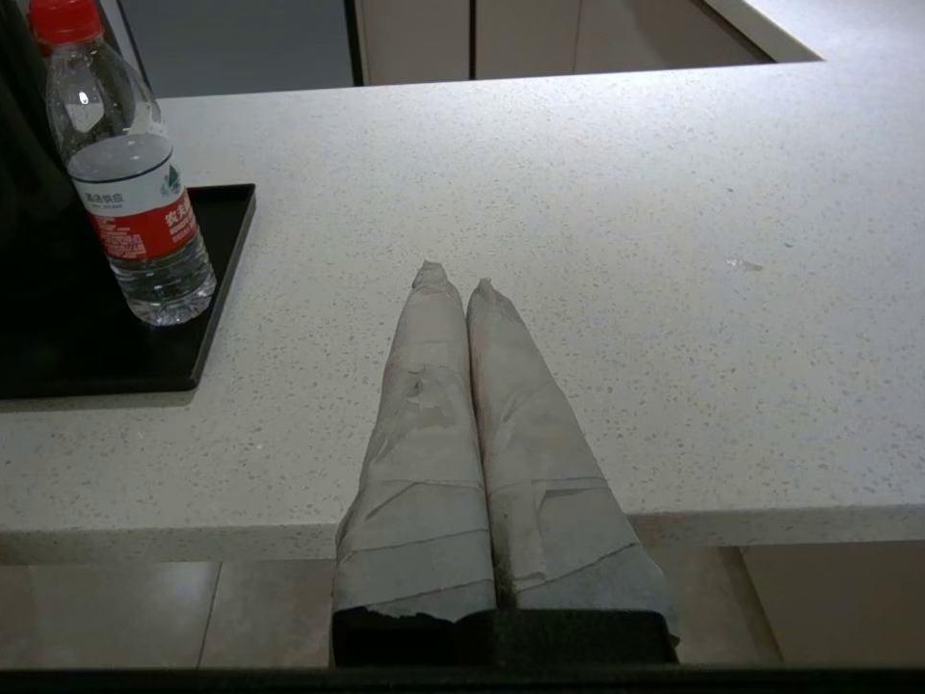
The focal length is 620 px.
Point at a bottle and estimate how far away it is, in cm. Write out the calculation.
Location: (110, 131)
Edges: (69, 174), (169, 141)
Apparent size = √((169 - 69)² + (174 - 141)²) = 105 px
Actual size ≈ 6.2 cm
Distance from the camera = focal length · actual size / apparent size = 620 · 6.2 / 105 = 36.6 cm
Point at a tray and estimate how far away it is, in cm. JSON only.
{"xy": [92, 353], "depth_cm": 41.0}
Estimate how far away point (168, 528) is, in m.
0.322
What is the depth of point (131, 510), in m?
0.330
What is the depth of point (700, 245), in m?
0.469
